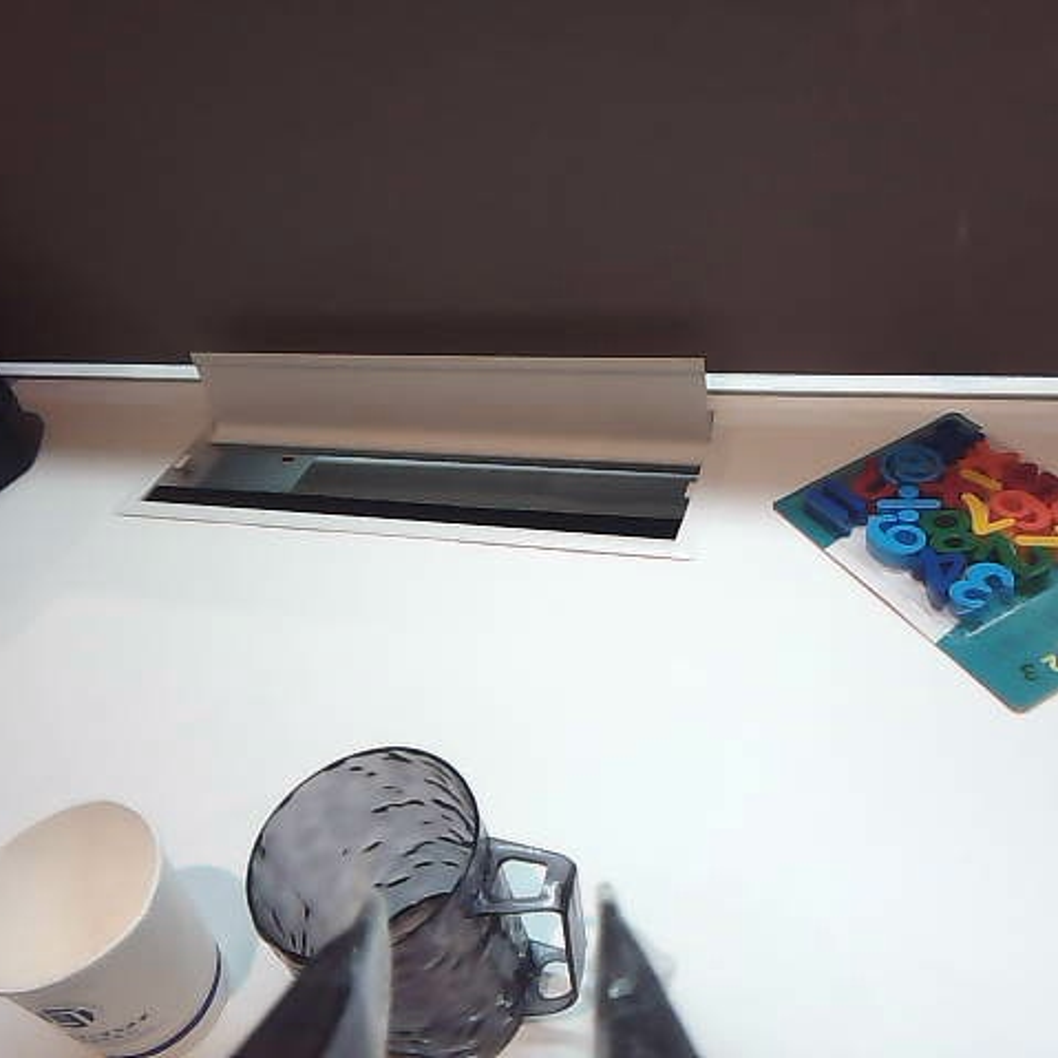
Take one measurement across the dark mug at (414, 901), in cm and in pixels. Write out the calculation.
Physical size ≈ 12.3 cm
Edge pixels: (287, 797), (548, 1012)
Size in the image = √((548 - 287)² + (1012 - 797)²) = 338 px
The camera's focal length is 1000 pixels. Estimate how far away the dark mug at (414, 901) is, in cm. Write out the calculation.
Distance from the camera = focal length · physical size / size in the image = 1000 · 12.3 / 338 = 36.4 cm
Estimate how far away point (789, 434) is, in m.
0.608
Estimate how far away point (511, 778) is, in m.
0.453
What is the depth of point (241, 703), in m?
0.520
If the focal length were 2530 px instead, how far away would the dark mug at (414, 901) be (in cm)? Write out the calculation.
Distance from the camera = focal length · physical size / size in the image = 2530 · 12.3 / 338 = 92.1 cm
